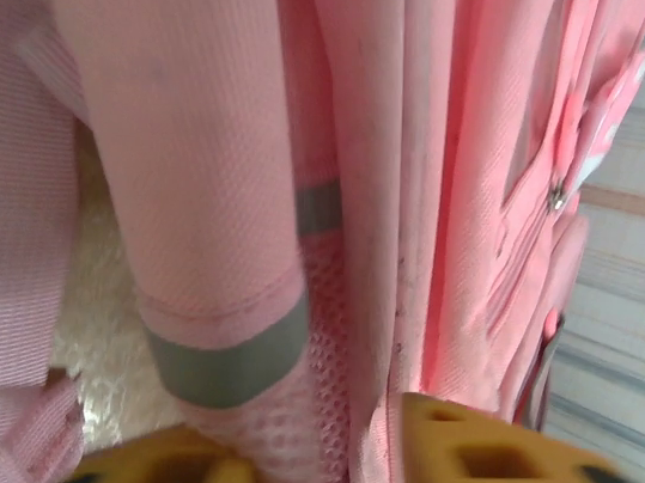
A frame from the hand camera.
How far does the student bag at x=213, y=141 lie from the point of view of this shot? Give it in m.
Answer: 0.053 m
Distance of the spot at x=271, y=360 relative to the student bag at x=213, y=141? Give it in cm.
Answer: 3.0 cm
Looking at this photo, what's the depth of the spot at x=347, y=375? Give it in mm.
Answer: 79 mm
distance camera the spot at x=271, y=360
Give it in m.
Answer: 0.063 m
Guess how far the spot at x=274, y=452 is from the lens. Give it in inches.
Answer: 2.6 in
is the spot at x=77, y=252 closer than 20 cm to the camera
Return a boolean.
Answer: true
